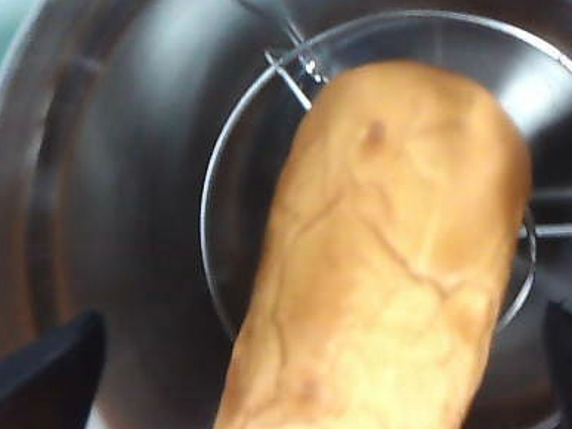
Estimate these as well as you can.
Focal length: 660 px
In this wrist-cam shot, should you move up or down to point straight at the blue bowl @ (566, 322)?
I don't see any blue bowl in this image.
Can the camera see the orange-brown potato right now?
Yes.
